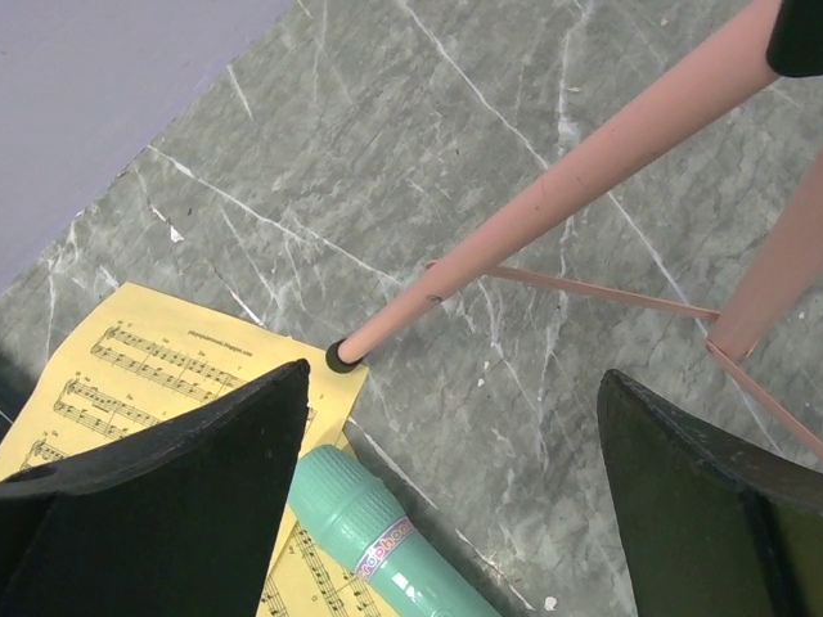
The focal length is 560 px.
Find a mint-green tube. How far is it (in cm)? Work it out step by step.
Location: (345, 507)
Edge pixels: (357, 574), (412, 525)
Apparent size = sqrt((412 - 357)^2 + (574 - 525)^2) = 74 px
True size: about 3.5 cm
Distance = focal length * true size / apparent size = 560 * 3.5 / 74 = 26.5 cm
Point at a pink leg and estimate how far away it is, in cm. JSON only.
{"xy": [701, 102], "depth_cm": 10.3}
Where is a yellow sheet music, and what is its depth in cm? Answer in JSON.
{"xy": [156, 354], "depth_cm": 36.6}
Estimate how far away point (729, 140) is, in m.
0.338
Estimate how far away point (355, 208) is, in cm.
38.3
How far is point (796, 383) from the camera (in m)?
0.288
